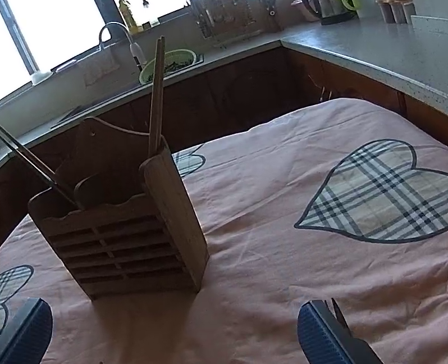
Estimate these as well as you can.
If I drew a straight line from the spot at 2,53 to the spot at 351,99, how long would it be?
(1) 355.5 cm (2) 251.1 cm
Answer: (2) 251.1 cm
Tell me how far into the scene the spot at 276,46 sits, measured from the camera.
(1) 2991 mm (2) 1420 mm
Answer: (2) 1420 mm
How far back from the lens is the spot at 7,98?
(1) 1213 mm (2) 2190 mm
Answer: (2) 2190 mm
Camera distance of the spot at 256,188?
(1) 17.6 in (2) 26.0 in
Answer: (1) 17.6 in
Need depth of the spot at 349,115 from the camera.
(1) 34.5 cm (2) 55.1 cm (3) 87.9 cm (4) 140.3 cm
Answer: (2) 55.1 cm
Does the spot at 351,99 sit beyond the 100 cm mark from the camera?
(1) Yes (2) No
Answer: (2) No
